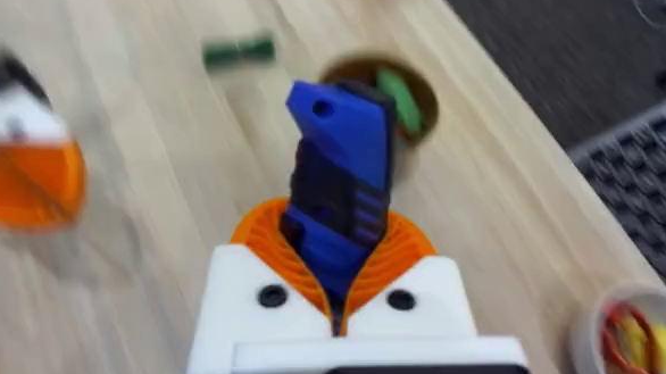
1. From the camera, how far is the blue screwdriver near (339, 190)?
It's roughly 6.1 inches from the lens.
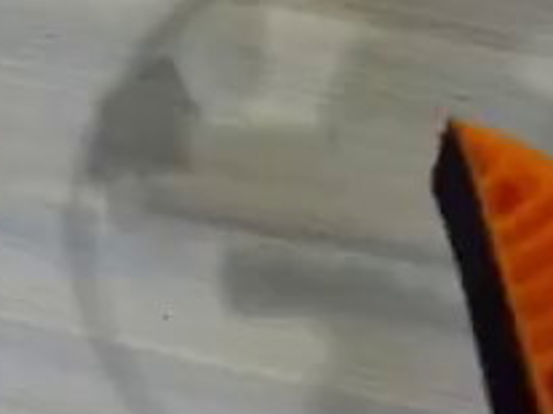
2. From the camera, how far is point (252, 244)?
It's roughly 15.4 inches from the lens.
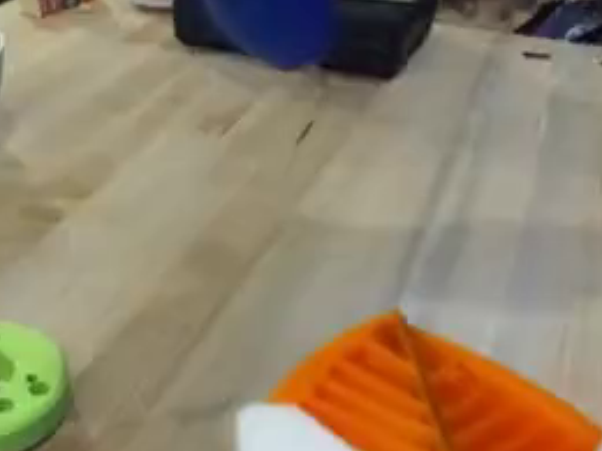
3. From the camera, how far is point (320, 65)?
It's roughly 32.7 inches from the lens.
